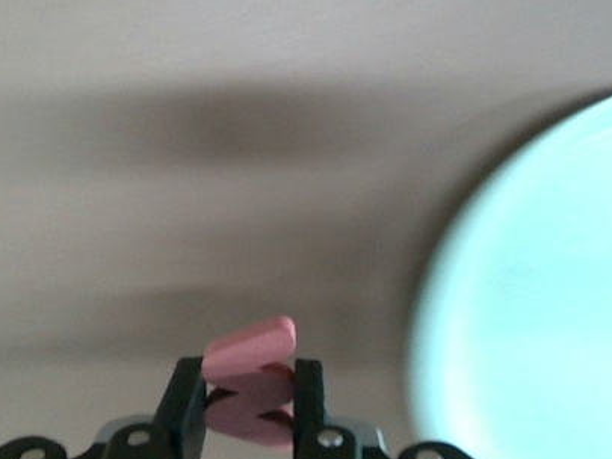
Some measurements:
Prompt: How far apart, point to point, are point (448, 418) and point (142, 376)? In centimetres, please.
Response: 12.0cm

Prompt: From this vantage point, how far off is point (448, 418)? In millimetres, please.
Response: 227mm

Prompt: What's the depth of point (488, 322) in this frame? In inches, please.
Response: 9.1in

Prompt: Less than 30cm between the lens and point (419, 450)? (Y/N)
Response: Y

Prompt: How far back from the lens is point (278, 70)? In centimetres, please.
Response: 20.7cm

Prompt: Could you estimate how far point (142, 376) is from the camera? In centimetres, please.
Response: 23.7cm

